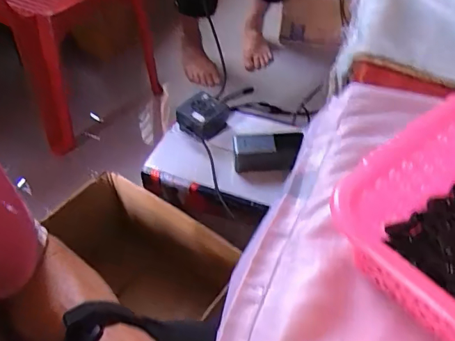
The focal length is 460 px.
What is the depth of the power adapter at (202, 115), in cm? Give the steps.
Endpoints: (180, 104), (223, 129)
Real size ≈ 9.6 cm
Size in the image = √((223 − 180)² + (129 − 104)²) = 50 px
Distance = focal length × real size ÷ size in the image = 460 × 9.6 ÷ 50 = 88.3 cm
